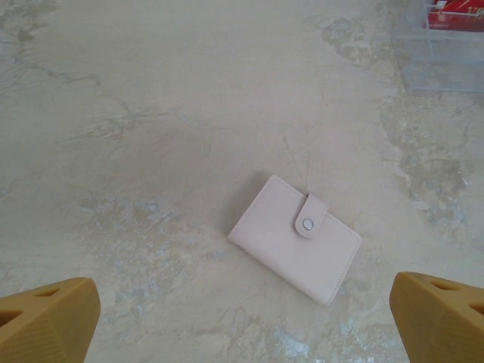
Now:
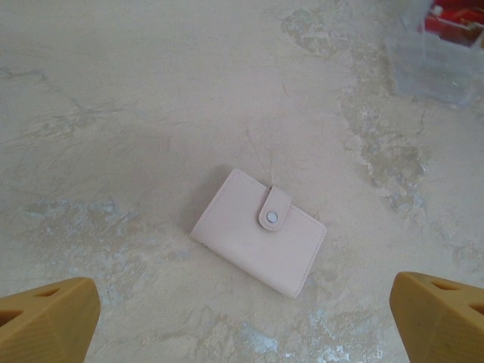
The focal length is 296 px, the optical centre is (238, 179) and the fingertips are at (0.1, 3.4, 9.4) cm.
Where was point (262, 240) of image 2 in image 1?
[298, 246]
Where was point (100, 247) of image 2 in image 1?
[143, 243]
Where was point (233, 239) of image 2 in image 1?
[269, 243]
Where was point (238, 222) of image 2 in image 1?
[275, 227]
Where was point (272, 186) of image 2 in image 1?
[309, 194]
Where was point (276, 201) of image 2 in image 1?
[312, 209]
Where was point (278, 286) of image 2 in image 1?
[311, 293]
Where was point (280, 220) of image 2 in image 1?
[315, 227]
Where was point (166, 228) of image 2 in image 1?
[205, 228]
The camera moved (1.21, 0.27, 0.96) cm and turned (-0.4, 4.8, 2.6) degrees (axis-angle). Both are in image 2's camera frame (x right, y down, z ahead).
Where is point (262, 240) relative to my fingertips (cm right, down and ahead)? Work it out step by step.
In image 1: (298, 246)
Lens distortion: small
Without the rotation = (298, 246) rotated by (0.4, -4.8, -2.6) degrees = (275, 241)
Parallax in x = 275 - 262 = 13 px
Pixels from centre = 275 - 238 = 37 px
Depth = (focal length · move right - pixels from centre · move ahead) / parallax = (296 · 1.21 - 37 · 0.96) / 13 = (358.16 - 35.52) / 13 = 322.64 / 13 = 24.8 cm
Right of the camera = (x - centre x) · depth / focal length = (262 - 238) · 24.8 / 296 = 2.0 cm
Down from the camera = (y - centre y) · depth / focal length = (240 - 179) · 24.8 / 296 = 5.1 cm
From the fingertips = (right, down, depth) - fingertips = (2.0, 5.1, 24.8) - (0.1, 3.4, 9.4) = (1.9, 1.7, 15.4) cm
If I closed now, would that point be between the fingertips? no
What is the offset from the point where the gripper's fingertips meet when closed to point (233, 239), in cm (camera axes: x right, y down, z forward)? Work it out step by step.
In image 1: (269, 243)
Lens distortion: small
Without the rotation = (269, 243) rotated by (0.4, -4.8, -2.6) degrees = (247, 240)
Parallax in x = 247 - 233 = 14 px
Pixels from centre = 247 - 238 = 9 px
Depth = (focal length · move right - pixels from centre · move ahead) / parallax = (296 · 1.21 - 9 · 0.96) / 14 = (358.16 - 8.64) / 14 = 349.52 / 14 = 25.0 cm
Right of the camera = (x - centre x) · depth / focal length = (233 - 238) · 25.0 / 296 = -0.4 cm
Down from the camera = (y - centre y) · depth / focal length = (239 - 179) · 25.0 / 296 = 5.1 cm
From the fingertips = (right, down, depth) - fingertips = (-0.4, 5.1, 25.0) - (0.1, 3.4, 9.4) = (-0.5, 1.7, 15.6) cm
If I closed now, would that point be between the fingertips? no
